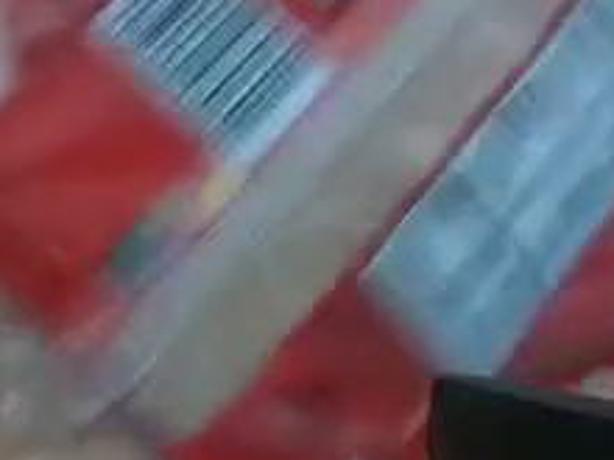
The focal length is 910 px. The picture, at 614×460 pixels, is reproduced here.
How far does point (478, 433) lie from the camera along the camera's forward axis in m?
0.104

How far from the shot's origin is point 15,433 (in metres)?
0.173

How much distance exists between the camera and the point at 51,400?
0.179 meters

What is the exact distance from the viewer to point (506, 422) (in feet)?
0.321
